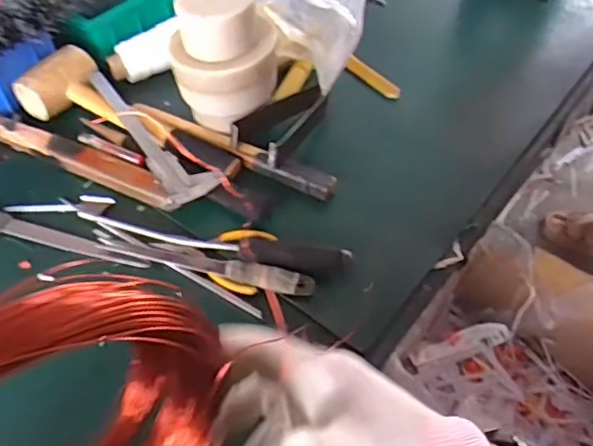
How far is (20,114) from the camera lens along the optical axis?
693 millimetres

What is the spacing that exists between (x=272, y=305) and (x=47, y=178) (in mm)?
307

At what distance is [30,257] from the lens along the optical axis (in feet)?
1.826

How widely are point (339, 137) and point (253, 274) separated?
214mm

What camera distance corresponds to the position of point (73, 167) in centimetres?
61.7

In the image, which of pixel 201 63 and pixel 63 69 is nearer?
pixel 201 63

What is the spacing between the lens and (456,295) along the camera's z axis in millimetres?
1107

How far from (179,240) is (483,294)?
2.233 ft

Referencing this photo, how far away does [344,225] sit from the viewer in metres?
0.593

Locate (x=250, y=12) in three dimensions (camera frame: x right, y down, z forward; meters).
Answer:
(-0.047, -0.204, 0.564)

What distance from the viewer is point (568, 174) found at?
1.748m

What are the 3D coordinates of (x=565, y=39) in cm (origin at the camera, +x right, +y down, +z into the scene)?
(33.4, -22.9, 76.1)

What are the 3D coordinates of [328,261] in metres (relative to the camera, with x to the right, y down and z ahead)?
(0.027, 0.035, 0.532)

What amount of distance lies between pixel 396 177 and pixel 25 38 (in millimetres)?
442

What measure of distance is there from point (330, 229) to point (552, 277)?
1.685 ft

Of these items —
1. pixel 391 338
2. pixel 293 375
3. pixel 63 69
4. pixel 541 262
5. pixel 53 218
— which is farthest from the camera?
pixel 541 262

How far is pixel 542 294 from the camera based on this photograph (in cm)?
96.5

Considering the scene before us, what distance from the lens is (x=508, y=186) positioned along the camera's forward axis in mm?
608

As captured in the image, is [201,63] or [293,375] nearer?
[293,375]

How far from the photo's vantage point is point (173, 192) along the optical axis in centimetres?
57.1

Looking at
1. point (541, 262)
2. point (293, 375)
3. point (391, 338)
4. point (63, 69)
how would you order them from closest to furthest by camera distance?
point (293, 375) → point (391, 338) → point (63, 69) → point (541, 262)

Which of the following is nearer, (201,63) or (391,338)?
(391,338)

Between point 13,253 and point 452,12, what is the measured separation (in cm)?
71.9
